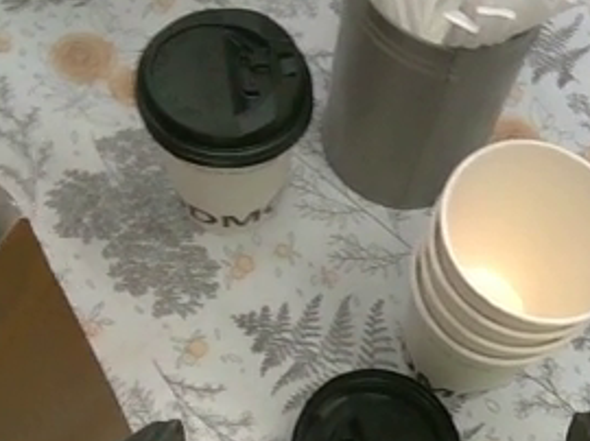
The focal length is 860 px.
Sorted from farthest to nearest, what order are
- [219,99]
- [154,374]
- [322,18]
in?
1. [322,18]
2. [154,374]
3. [219,99]

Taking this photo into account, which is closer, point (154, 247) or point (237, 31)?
point (237, 31)

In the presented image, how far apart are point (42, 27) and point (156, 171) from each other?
0.130 metres

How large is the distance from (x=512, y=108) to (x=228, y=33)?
0.228m

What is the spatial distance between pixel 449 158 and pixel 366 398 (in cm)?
14.7

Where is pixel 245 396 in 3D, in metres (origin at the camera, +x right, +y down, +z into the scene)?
(-0.028, 0.100, 0.485)

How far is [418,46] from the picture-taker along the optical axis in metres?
0.417

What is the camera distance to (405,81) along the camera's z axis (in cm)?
44.2

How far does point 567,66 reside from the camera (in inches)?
24.05

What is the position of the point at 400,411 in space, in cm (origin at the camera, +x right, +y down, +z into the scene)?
(5.9, 10.6, 46.7)

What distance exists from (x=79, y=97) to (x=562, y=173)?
320 millimetres

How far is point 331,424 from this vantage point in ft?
1.515

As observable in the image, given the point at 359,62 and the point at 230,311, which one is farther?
the point at 230,311

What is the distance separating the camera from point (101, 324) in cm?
50.1

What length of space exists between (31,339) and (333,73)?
305 millimetres

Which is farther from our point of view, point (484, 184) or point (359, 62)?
point (359, 62)

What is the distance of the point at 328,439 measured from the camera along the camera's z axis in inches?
17.97

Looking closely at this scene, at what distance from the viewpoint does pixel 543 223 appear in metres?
0.411

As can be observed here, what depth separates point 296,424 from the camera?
1.490 ft

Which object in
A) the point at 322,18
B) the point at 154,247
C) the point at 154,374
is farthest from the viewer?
the point at 322,18

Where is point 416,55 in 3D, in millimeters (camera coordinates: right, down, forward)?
(59, -78, 422)

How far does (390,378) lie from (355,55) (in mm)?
175

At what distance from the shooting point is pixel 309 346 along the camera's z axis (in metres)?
0.501
